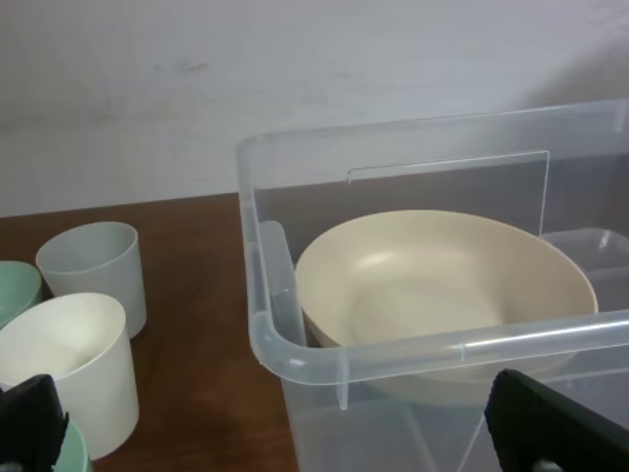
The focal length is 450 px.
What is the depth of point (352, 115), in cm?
58.7
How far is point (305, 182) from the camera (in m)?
0.395
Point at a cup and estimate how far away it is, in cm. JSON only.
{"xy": [105, 265], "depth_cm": 32.5}
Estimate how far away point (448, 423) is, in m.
0.194
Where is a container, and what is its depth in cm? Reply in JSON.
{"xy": [564, 170], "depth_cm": 42.3}
